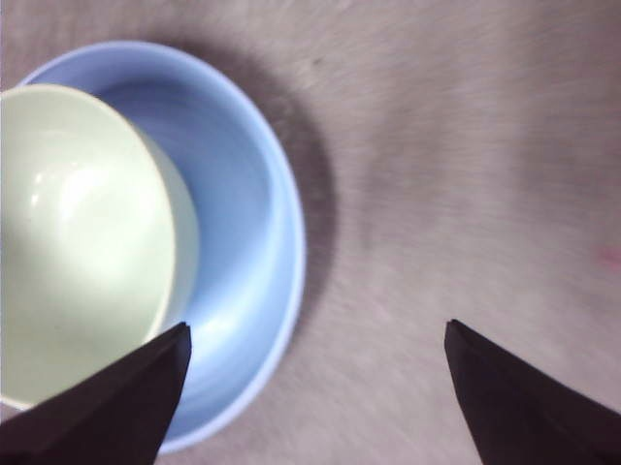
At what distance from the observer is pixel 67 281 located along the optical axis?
24.5 centimetres

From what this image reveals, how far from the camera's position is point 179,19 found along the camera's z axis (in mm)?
239

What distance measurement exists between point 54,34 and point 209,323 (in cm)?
19.6

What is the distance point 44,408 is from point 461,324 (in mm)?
96

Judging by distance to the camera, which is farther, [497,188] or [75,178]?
[75,178]

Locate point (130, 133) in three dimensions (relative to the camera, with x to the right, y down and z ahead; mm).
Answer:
(-75, -39, 175)

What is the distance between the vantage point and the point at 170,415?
109 millimetres

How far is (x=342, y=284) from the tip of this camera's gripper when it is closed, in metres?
0.092

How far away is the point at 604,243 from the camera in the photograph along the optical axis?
0.188 meters

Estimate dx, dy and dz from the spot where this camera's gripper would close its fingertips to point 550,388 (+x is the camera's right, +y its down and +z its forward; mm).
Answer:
(43, 1, -39)

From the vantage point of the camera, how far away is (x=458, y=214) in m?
0.202

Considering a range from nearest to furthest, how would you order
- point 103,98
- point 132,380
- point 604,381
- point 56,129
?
point 132,380, point 604,381, point 56,129, point 103,98

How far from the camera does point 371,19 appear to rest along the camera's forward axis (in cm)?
21.5

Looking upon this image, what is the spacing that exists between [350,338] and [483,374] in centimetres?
11.8

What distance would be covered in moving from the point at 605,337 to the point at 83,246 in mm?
262

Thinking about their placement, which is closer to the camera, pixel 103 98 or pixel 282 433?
pixel 282 433

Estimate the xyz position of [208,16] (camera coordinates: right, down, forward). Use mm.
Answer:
(-59, -115, 235)

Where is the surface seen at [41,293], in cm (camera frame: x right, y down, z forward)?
(-14.9, 3.3, 23.6)

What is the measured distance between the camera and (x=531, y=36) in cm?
19.8

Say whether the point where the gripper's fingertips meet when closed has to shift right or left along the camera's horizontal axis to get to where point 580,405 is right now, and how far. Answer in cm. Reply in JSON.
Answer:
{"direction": "right", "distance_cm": 4.6}

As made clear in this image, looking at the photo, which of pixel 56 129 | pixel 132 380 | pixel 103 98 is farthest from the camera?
pixel 103 98

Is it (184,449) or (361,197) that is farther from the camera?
(184,449)

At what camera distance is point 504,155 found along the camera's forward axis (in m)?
0.198

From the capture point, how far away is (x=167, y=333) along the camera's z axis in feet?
0.368

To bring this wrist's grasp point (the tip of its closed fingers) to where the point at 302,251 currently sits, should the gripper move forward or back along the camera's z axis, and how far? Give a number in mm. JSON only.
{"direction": "forward", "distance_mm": 69}

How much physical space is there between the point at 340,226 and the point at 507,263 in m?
0.078
